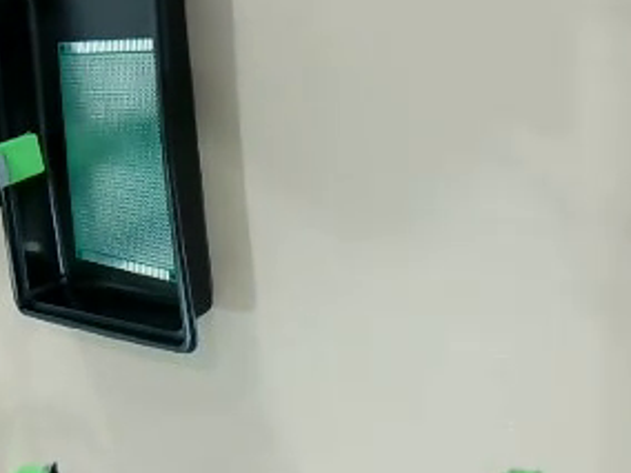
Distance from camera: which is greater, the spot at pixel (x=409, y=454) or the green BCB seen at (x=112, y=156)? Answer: green BCB seen at (x=112, y=156)
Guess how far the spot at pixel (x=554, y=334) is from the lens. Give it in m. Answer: 0.284
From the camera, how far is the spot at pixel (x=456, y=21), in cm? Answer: 27.8
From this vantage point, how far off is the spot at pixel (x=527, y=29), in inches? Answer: 10.4
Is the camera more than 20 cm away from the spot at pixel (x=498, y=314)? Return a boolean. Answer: true
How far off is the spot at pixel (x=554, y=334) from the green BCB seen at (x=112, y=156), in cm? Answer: 23.5
